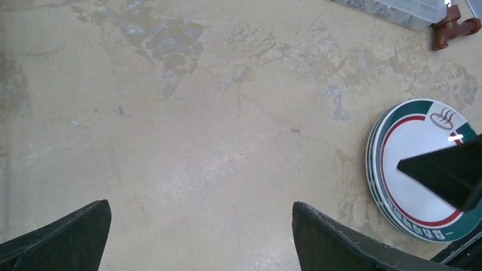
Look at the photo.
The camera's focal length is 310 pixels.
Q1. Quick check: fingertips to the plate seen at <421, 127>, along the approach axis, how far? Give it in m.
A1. 0.252

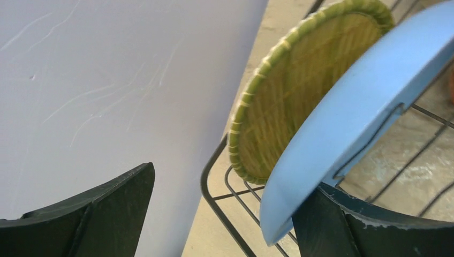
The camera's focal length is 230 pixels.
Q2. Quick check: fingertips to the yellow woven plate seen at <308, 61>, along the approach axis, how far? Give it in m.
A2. 0.074

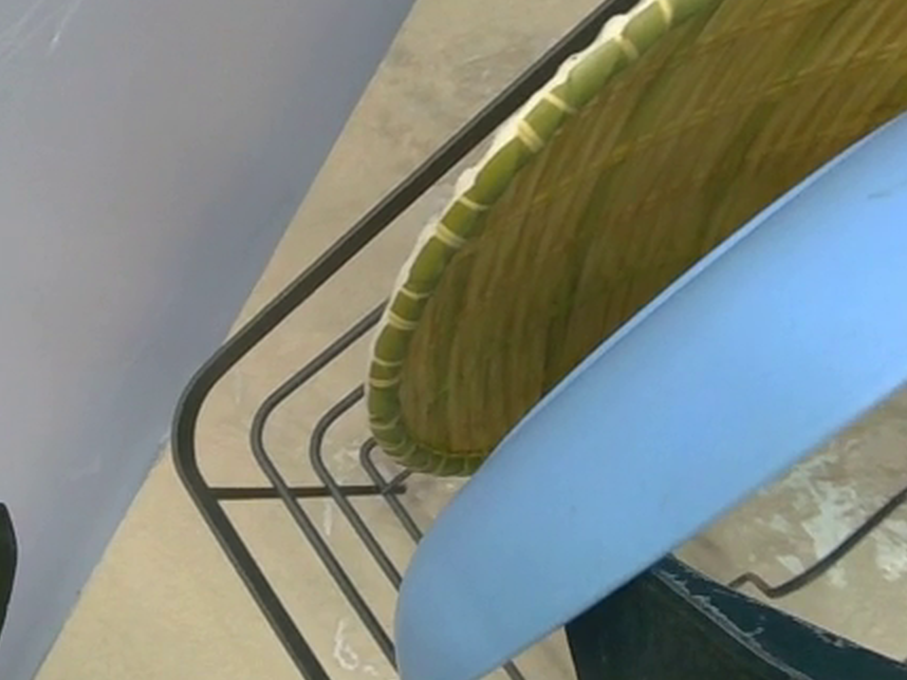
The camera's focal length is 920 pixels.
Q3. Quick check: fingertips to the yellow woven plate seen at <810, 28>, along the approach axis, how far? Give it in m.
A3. 0.098

